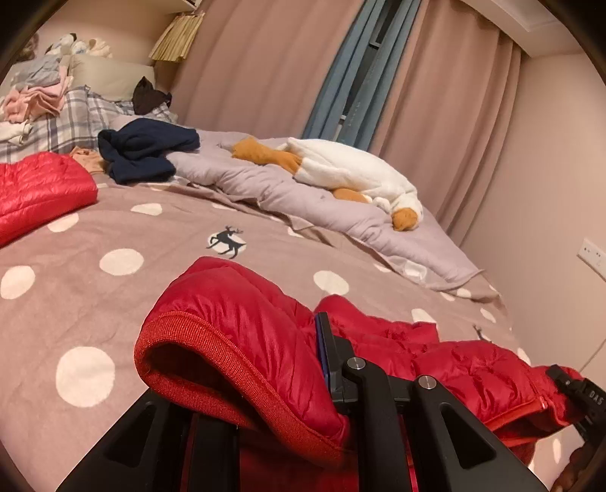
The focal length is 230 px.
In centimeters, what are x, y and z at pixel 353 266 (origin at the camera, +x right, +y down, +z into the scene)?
(10.6, 1.5, 48.6)

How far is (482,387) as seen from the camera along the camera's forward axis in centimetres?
12.0

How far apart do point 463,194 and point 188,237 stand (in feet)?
5.265

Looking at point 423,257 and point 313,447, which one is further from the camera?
point 423,257

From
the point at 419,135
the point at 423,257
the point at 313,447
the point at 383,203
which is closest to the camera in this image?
the point at 313,447

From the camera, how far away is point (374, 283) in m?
0.461

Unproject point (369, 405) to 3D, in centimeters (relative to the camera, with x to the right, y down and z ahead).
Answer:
(2.0, 4.4, 5.8)

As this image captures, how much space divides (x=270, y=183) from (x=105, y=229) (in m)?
0.407

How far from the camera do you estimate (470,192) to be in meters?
1.252

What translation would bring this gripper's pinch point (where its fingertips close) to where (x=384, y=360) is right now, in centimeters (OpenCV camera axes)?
(5.6, 3.4, 1.2)

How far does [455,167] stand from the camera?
1190 millimetres

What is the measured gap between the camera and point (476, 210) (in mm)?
1281

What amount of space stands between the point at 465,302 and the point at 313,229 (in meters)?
0.475

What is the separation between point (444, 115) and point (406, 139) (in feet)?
1.099

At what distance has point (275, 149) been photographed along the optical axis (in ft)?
2.515

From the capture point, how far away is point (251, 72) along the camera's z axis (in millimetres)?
1091

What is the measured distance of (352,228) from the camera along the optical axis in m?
0.564

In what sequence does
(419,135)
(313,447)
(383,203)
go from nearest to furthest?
1. (313,447)
2. (383,203)
3. (419,135)

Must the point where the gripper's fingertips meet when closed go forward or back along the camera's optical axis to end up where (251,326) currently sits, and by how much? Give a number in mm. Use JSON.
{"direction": "back", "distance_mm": 64}

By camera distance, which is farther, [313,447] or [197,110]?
[197,110]

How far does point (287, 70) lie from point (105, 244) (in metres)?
1.401

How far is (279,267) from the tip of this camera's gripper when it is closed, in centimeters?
27.6

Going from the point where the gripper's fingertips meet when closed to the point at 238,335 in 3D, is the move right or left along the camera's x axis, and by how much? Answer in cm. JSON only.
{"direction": "left", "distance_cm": 1.8}

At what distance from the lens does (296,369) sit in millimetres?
65

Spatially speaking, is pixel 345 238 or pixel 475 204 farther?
pixel 475 204

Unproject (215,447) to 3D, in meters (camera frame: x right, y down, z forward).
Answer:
(-0.023, 0.049, 0.043)

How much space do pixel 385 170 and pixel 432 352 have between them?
75.8cm
